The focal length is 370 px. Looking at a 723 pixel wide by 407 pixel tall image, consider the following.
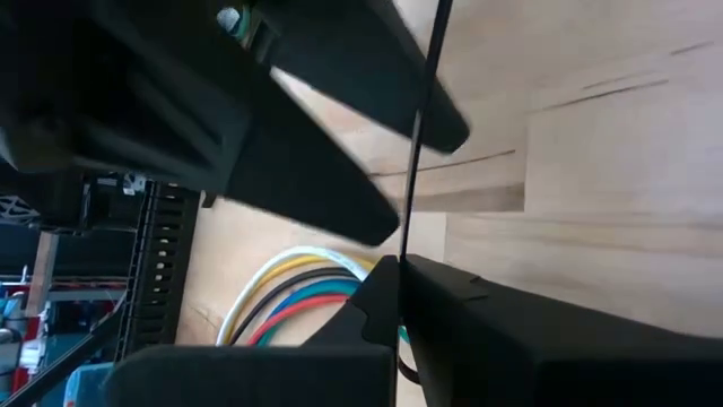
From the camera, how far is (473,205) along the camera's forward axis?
13.6cm

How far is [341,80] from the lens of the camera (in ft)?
0.409

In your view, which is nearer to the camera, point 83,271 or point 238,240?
point 238,240

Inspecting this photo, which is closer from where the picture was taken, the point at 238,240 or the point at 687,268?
the point at 687,268

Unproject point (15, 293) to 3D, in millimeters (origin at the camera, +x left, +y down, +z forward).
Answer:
(2065, 522, 2150)

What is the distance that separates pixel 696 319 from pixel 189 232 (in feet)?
1.361

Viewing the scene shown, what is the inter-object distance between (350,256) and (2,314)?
2.778 metres

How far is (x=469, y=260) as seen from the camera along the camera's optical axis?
0.135 m

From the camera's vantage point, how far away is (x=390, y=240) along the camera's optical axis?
0.167 m

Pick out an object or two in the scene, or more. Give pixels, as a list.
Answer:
- thin black zip tie (421, 124)

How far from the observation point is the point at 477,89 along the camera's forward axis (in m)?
0.141

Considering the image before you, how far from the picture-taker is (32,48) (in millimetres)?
62

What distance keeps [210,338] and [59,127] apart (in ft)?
0.952

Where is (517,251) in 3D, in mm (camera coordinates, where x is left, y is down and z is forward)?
(-52, 15, 121)

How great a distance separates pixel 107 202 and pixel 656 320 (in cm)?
57.6

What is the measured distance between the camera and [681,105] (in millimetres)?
93

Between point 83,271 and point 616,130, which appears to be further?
point 83,271

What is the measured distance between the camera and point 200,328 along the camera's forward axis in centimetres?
34.7
